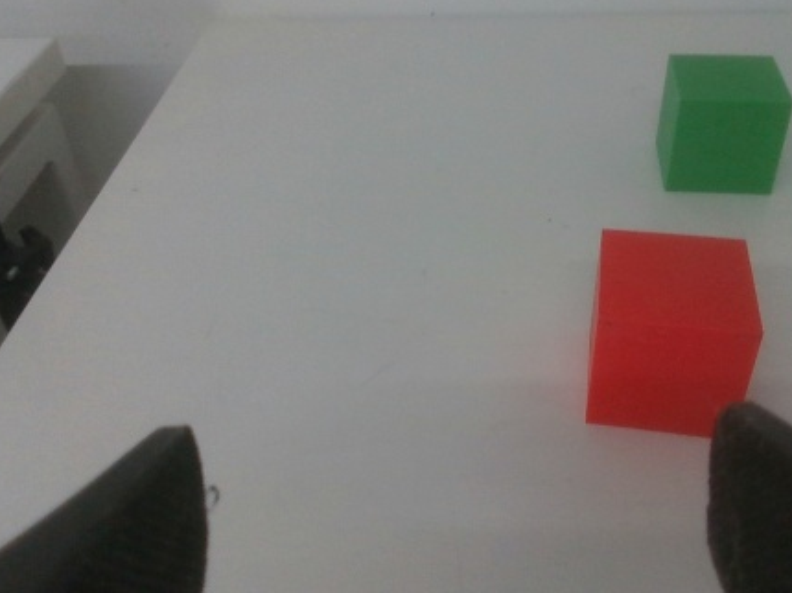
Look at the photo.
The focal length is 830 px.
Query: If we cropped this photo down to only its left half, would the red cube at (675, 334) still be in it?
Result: no
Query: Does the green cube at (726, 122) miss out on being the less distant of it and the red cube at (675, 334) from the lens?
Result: yes
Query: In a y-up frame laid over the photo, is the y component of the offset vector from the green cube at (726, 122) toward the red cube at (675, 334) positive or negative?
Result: negative
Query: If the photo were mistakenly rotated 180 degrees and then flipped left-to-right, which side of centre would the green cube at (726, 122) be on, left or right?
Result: right
